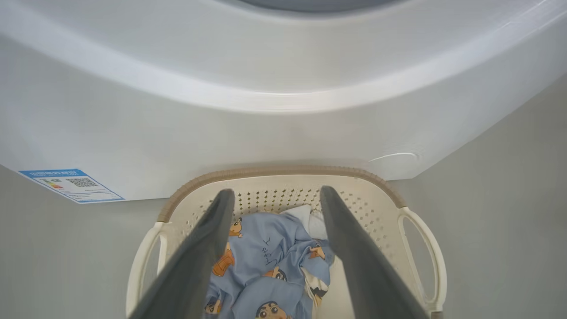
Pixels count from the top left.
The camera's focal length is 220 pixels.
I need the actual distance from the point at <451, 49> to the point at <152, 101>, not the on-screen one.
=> approx. 25.3 cm
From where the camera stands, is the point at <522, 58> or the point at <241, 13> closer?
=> the point at <241, 13>
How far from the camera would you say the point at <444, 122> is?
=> approx. 26.1 cm
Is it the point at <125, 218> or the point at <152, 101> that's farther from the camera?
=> the point at <125, 218>
